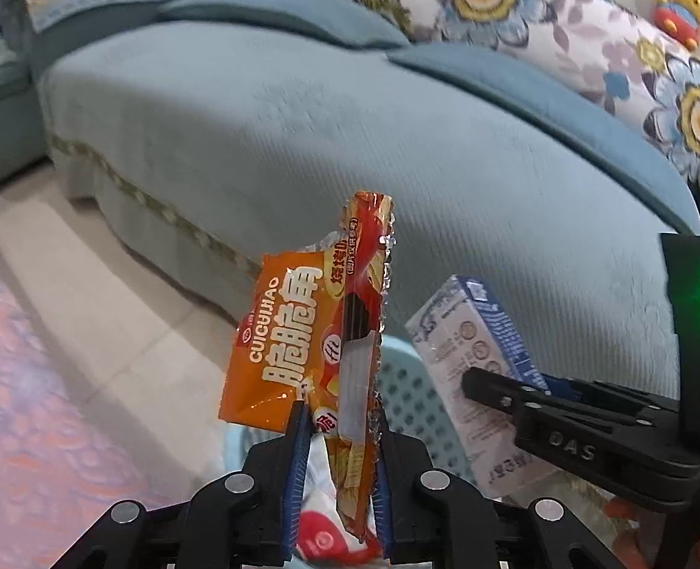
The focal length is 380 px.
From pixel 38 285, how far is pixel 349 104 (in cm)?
72.5

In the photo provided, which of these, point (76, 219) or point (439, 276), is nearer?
point (439, 276)

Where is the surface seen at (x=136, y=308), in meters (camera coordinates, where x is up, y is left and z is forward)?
(-0.039, 0.409, 0.638)

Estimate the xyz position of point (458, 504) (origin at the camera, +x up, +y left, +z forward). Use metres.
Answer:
(-0.045, -0.023, 0.066)

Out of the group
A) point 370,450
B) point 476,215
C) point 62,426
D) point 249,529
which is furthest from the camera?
point 476,215

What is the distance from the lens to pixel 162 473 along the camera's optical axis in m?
0.456

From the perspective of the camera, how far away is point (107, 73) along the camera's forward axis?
471 millimetres

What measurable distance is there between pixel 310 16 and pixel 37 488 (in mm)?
818

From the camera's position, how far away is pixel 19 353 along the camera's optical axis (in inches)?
5.52

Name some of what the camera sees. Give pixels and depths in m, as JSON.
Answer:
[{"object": "orange snack wrapper", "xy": [306, 351], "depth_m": 0.118}, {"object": "teal sofa", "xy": [339, 141], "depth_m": 0.370}]

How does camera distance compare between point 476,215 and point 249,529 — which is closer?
point 249,529

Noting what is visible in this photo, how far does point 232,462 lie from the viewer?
27.2 centimetres

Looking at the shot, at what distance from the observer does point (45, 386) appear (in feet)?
0.445

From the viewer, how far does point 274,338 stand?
0.122m

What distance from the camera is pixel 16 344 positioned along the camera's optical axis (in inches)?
5.65

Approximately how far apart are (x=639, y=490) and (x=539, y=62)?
80.9 centimetres

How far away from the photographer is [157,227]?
587mm

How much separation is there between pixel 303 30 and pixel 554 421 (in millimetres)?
783
